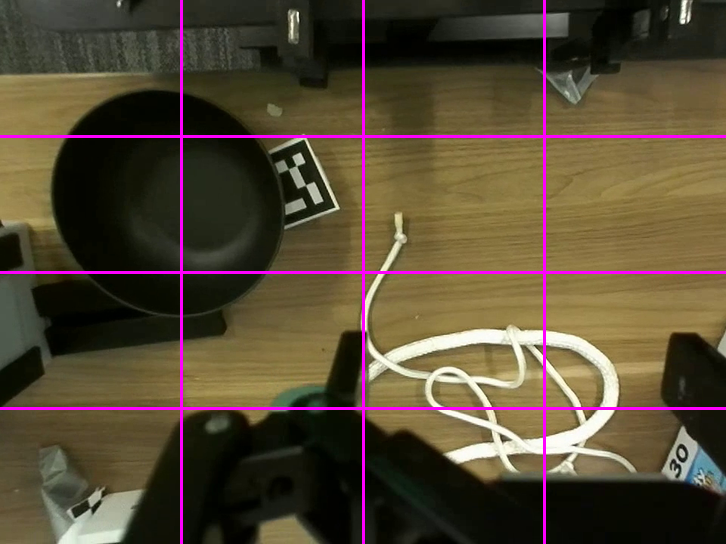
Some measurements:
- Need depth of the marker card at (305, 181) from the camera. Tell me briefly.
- 0.46 meters.
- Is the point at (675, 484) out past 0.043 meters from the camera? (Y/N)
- Y
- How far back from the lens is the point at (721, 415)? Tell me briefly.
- The point at (721, 415) sits about 0.12 meters away.
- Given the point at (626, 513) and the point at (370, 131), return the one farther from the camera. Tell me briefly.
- The point at (370, 131).
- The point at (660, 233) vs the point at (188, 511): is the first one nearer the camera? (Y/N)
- N
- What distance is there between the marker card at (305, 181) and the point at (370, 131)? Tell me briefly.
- 0.07 meters
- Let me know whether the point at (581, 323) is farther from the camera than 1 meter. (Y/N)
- N
